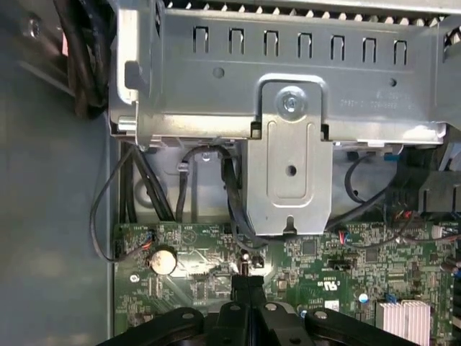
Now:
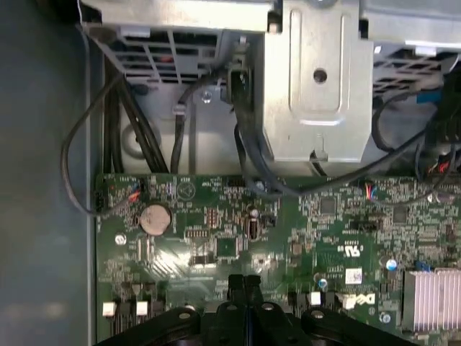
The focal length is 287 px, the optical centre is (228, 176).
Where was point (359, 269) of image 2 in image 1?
[336, 301]
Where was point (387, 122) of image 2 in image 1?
[362, 173]
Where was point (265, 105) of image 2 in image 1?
[248, 194]
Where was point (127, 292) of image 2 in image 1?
[139, 321]
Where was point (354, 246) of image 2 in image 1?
[331, 282]
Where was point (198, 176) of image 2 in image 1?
[199, 225]
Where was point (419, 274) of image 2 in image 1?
[387, 306]
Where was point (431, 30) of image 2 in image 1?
[378, 131]
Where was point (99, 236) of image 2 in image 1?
[116, 275]
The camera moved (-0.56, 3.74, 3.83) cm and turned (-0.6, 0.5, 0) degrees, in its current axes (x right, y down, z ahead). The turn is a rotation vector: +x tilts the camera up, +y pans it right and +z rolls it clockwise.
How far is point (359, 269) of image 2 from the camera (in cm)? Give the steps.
Match in image 1: (336, 301)
Lens distortion: small
With the camera's turn undone = (336, 301) rotated by (0.6, -0.5, 0) degrees = (333, 297)
Shift in y = 297 - 269 = 28 px
Pixels from centre = 297 - 176 = 121 px
Depth = (focal length × move down - pixels from centre × move ahead) / shift = (287 × 3.74 - 121 × 3.83) / 28 = (1073.38 - 463.43) / 28 = 609.95 / 28 = 21.8 cm
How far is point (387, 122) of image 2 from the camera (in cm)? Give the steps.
Match in image 1: (362, 173)
Lens distortion: small
With the camera's turn undone = (362, 173) rotated by (0.6, -0.5, 0) degrees = (359, 170)
Shift in y = 170 - 122 = 48 px
Pixels from centre = 170 - 176 = -6 px
Depth = (focal length × move down - pixels from centre × move ahead) / shift = (287 × 3.74 - (-6) × 3.83) / 48 = (1073.38 - (-22.98)) / 48 = 1096.36 / 48 = 22.8 cm
